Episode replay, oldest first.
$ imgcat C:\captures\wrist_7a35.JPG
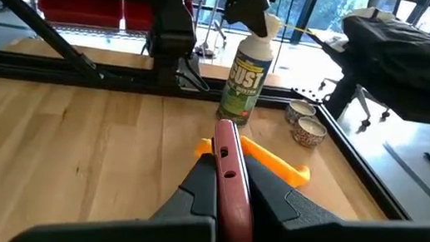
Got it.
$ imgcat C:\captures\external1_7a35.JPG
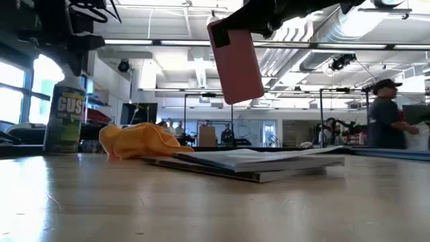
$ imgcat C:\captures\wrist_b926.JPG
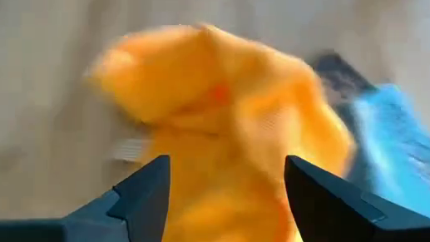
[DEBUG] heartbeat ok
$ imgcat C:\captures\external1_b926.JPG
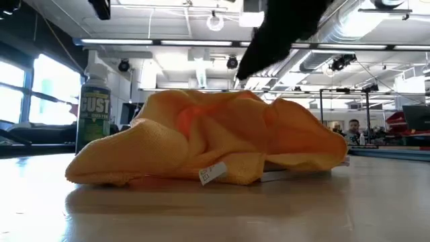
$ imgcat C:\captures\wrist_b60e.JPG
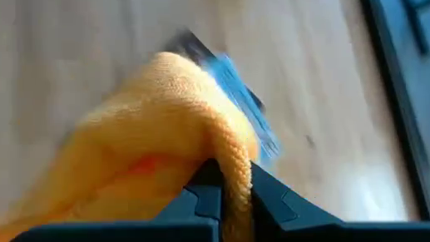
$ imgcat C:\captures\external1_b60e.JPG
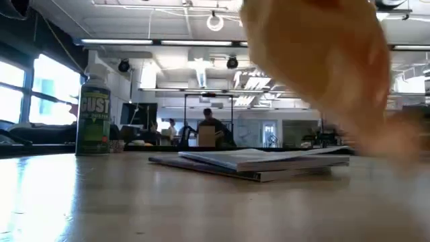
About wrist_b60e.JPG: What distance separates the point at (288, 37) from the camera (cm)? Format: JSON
{"estimate_cm": 44.2}
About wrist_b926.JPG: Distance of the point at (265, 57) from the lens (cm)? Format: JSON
{"estimate_cm": 16.9}
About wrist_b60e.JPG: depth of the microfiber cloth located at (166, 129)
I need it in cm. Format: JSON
{"estimate_cm": 11.1}
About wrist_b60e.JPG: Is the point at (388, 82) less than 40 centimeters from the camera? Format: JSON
{"estimate": false}
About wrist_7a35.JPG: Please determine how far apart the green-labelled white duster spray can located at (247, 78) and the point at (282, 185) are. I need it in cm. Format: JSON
{"estimate_cm": 39.9}
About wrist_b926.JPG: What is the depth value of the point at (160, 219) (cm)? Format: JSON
{"estimate_cm": 9.0}
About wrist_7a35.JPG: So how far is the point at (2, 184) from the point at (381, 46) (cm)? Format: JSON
{"estimate_cm": 120.8}
